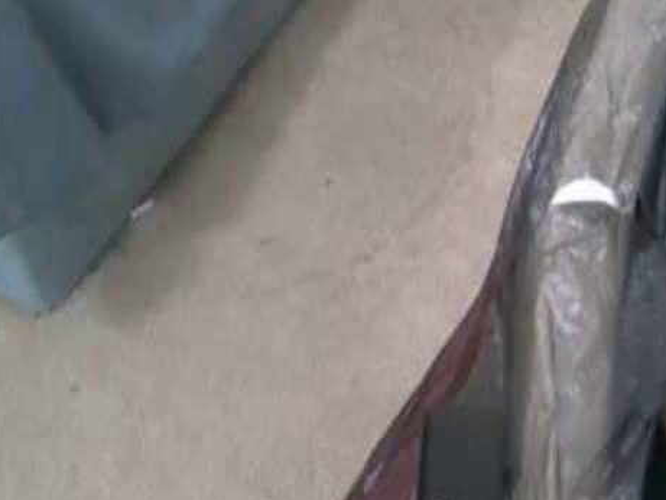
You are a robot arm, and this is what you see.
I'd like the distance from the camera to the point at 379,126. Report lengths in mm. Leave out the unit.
749

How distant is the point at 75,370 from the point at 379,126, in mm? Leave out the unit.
335

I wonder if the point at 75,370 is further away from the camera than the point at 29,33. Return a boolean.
True

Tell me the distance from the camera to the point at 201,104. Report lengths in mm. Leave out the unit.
751

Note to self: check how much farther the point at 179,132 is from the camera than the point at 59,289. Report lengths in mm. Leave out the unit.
98

